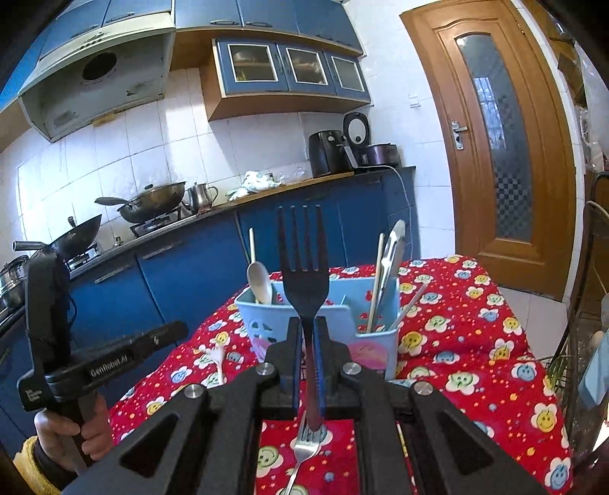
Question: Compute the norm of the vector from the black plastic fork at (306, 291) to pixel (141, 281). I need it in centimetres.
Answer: ~72.8 cm

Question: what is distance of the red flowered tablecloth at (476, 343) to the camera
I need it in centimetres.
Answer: Depth: 23.5 cm.

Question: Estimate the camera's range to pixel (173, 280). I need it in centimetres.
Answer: 68.9 cm from the camera.

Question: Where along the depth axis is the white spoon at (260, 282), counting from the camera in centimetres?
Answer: The depth is 30.7 cm.

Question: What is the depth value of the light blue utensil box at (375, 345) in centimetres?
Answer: 22.4 cm or so.

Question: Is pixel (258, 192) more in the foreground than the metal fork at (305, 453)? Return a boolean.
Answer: false

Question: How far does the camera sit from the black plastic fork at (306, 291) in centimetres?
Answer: 13.0 cm, roughly.

